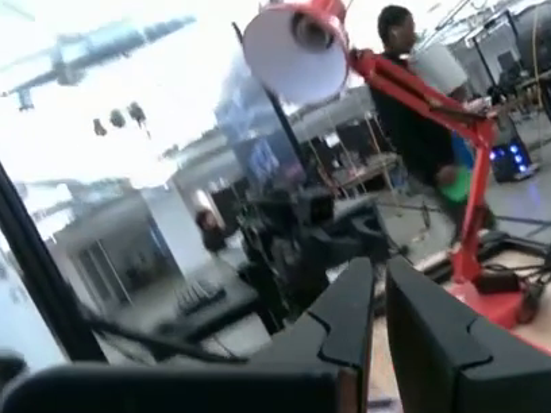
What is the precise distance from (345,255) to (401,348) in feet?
1.56

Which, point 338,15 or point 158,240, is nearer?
point 338,15

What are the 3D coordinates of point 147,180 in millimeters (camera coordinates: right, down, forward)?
(-1180, -250, 4329)

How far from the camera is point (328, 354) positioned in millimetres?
61

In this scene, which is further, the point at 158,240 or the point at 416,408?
the point at 158,240

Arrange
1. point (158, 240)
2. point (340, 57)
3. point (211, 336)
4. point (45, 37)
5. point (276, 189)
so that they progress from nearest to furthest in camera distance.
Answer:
point (340, 57)
point (276, 189)
point (211, 336)
point (45, 37)
point (158, 240)

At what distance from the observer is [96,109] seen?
165.47 inches

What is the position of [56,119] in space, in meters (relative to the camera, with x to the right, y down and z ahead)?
(-1.934, -0.780, 4.198)

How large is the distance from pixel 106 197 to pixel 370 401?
13.795ft

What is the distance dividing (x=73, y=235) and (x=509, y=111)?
464.3 cm

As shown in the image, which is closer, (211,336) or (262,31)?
(262,31)

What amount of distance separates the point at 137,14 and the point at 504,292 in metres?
4.08

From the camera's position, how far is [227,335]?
45.59 inches

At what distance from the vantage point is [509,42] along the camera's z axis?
431.4 cm

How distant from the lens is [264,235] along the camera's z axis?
0.69 meters

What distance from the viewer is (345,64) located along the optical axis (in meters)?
0.47

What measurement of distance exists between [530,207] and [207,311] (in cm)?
347.0

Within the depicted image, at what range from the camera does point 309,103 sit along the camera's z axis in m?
0.52

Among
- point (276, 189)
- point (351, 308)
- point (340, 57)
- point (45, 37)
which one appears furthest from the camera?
point (45, 37)

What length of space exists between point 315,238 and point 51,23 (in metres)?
4.05

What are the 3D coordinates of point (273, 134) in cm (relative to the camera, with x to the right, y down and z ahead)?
(-0.2, -18.8, 114.7)

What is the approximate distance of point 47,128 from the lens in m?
4.21

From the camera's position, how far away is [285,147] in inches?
42.98
